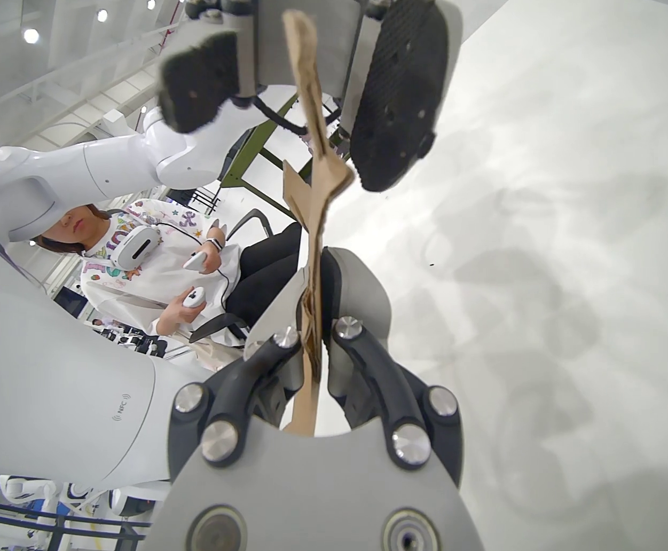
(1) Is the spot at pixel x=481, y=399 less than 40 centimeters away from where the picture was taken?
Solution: Yes.
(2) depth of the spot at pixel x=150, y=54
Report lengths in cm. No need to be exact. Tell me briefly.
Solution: Its depth is about 462 centimeters.
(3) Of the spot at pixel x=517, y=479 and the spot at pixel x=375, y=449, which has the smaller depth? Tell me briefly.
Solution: That would be the spot at pixel x=375, y=449.
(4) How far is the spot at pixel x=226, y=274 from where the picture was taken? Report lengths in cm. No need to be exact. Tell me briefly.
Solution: Close to 87 centimeters.
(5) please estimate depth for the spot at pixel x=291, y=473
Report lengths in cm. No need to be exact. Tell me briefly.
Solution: About 5 centimeters.
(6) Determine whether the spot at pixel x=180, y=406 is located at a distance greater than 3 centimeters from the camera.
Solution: Yes.
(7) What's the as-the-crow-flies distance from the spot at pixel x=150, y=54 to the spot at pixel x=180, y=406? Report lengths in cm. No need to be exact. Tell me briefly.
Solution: About 752 centimeters apart.
